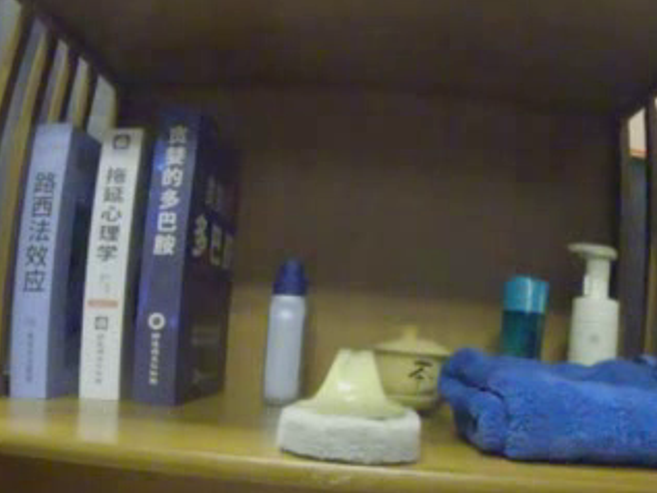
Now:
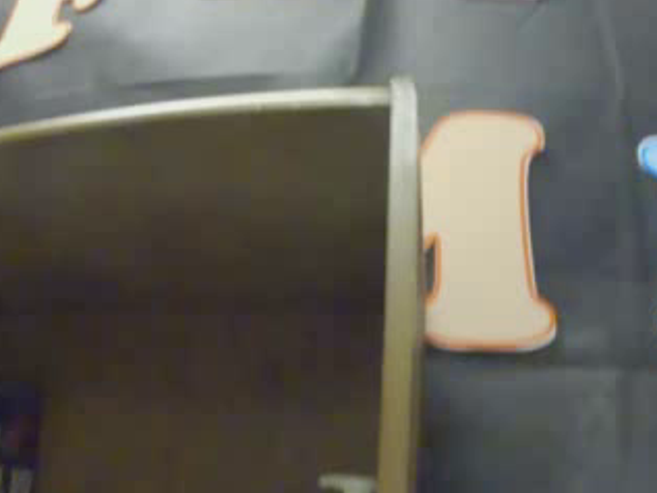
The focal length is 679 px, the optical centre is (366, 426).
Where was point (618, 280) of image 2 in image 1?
out of view
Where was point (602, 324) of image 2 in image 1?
out of view
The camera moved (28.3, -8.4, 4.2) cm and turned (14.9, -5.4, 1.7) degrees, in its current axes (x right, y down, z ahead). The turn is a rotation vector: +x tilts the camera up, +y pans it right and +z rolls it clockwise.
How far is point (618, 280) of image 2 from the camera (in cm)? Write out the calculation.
Match in image 1: out of view, so can't triangulate
Depth by eye ≈ 68.8 cm
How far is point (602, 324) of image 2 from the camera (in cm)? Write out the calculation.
Match in image 1: out of view, so can't triangulate
Depth by eye ≈ 68.2 cm
